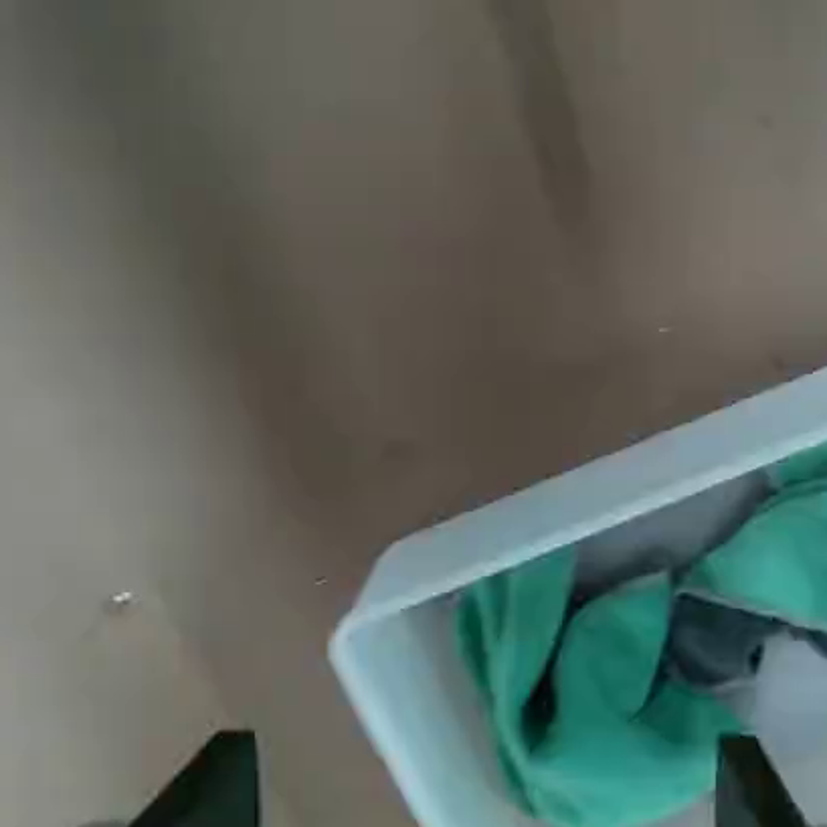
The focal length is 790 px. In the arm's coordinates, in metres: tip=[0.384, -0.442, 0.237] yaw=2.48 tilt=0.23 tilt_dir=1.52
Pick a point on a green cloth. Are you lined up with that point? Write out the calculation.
Green cloth: at (607, 747)
Spot straight below the gripper: (459, 445)
Gap right in the image ≈ 0.065 m
Gap up in the image ≈ -0.138 m
Image right, in the arm's axes = (cos(yaw), sin(yaw)) = (cos(2.48), sin(2.48)) = (-0.789, 0.614)
Image up, in the arm's axes = (-sin(yaw), cos(yaw)) = (-0.614, -0.789)
Move = gap right * image right + gap up * image up = 0.065 * (-0.789, 0.614) + (-0.138) * (-0.614, -0.789) = (0.033, 0.149) m
Goal = tip + move = (0.384, -0.442) + (0.033, 0.149) = (0.417, -0.293) m
Length of the move = sqrt(0.033^2 + 0.149^2) = 0.153 m
Lined up (within 0.02 m)? 0.153 >= 0.02, so no
